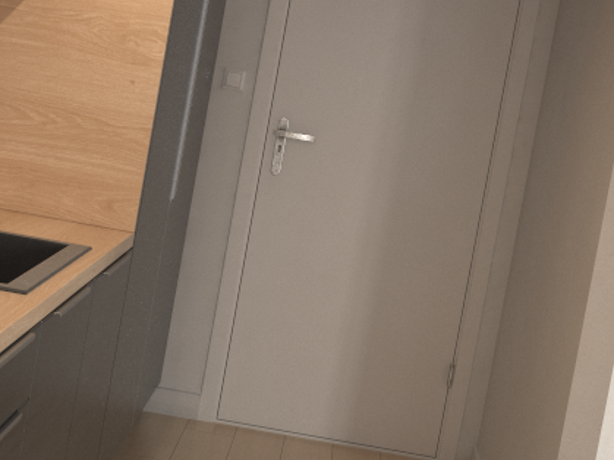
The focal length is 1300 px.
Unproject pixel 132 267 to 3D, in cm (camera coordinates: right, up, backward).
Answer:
(-49, -10, -368)

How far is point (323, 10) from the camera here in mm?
4702

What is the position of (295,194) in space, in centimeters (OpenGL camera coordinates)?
(-4, 13, -480)

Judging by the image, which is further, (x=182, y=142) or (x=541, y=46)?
(x=541, y=46)

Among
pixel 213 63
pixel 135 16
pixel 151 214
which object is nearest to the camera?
pixel 135 16

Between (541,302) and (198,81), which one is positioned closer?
(541,302)

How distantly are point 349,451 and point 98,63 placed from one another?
1.96 meters

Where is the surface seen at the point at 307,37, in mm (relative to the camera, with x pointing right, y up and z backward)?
(0, 705, -4718)

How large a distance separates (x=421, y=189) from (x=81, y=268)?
2.03 m

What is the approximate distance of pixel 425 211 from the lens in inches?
188

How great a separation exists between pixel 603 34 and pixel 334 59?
130 cm

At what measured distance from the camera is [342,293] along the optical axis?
4841 millimetres

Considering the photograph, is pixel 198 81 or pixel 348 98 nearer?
pixel 198 81

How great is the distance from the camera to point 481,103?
4723 mm

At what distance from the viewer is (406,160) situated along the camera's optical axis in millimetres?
4764

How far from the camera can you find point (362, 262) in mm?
4818

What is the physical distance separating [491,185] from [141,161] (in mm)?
1637

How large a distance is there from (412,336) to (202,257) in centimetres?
83

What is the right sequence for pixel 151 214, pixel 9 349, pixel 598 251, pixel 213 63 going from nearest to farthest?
pixel 9 349 → pixel 598 251 → pixel 151 214 → pixel 213 63

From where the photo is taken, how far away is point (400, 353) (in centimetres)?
486

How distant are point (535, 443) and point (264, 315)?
1.46m

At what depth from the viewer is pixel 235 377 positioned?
490 cm

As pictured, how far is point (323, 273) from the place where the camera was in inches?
190
